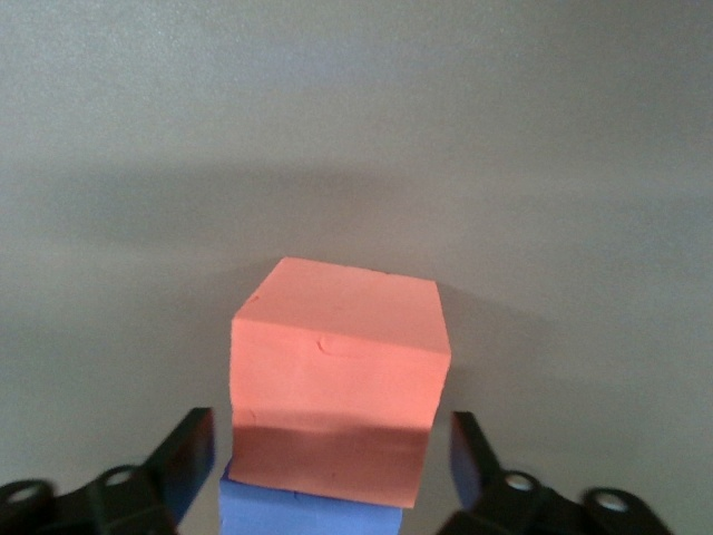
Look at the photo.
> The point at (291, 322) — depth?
It's about 0.120 metres away.
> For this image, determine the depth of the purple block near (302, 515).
Roughly 0.137 metres.
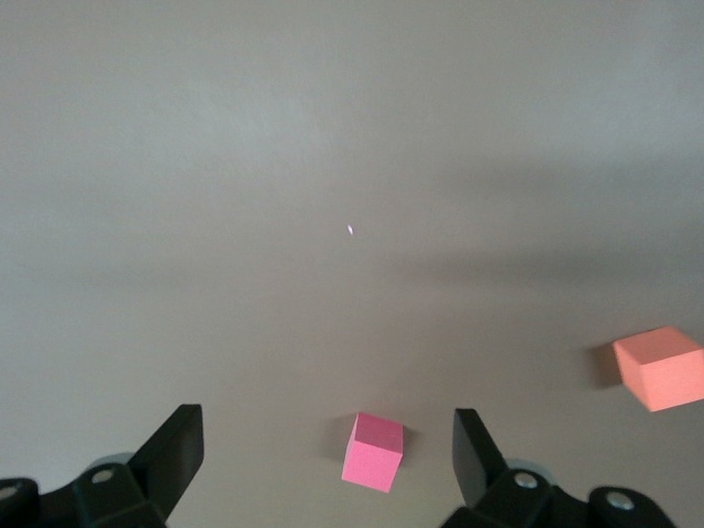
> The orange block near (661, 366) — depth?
It's about 0.437 metres away.
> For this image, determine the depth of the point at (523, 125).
Roughly 0.439 metres.
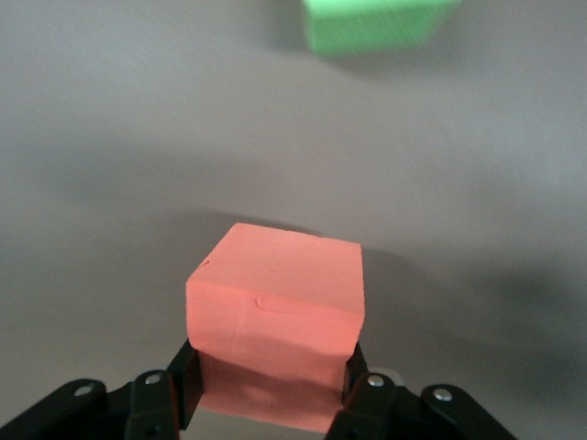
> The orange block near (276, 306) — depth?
It's about 0.116 metres away.
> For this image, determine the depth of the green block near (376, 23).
Roughly 0.161 metres.
